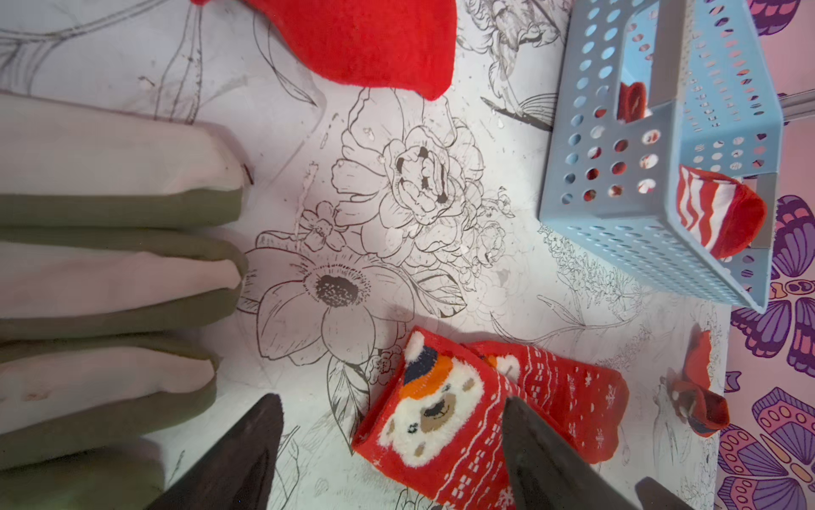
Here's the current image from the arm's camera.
how much do i slide the jaws over and up or down so they're lined up on the cream glove at (110,274)
A. right by 0.094 m, then up by 0.038 m
B. left by 0.094 m, then down by 0.038 m
C. left by 0.094 m, then up by 0.038 m
D. right by 0.094 m, then down by 0.038 m
=> C. left by 0.094 m, then up by 0.038 m
how far do I still have to push forward to be even with the cream glove at (110,274)
=> 0.019 m
